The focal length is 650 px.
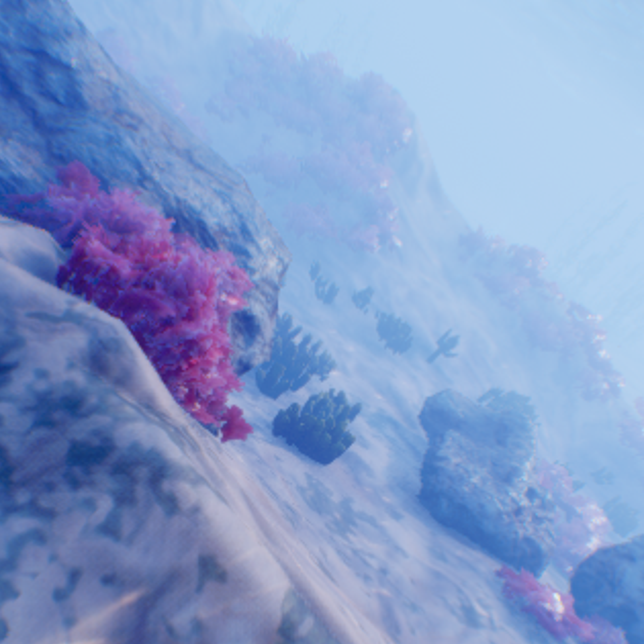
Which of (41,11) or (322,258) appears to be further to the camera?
(322,258)

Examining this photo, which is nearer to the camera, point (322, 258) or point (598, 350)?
point (322, 258)

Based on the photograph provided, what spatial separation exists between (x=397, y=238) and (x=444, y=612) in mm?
16292

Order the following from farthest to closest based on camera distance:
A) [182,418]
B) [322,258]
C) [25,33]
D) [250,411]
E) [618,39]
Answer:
1. [618,39]
2. [322,258]
3. [250,411]
4. [25,33]
5. [182,418]

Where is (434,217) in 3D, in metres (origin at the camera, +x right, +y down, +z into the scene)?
(4.14, -3.61, 25.73)

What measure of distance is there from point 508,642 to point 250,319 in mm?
5187

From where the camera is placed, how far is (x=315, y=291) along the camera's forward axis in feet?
61.8

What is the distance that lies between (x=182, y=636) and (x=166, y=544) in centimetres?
45

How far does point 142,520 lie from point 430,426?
11.5 meters

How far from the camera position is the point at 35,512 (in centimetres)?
288

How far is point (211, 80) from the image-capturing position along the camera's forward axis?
77.1ft

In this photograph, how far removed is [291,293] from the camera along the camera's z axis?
18704 millimetres

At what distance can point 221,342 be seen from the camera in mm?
4594

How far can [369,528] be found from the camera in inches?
347

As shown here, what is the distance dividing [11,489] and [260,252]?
19.6ft

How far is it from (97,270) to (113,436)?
1.63 metres

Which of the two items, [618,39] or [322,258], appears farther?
[618,39]

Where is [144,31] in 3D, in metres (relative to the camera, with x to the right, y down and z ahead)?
(-5.58, -8.72, 22.28)

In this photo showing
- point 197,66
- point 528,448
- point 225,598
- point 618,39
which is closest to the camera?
point 225,598

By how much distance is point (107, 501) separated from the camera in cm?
301

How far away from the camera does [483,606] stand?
818 centimetres

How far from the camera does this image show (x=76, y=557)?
2827 mm

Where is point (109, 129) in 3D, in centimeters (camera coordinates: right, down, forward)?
(-229, -197, 745)
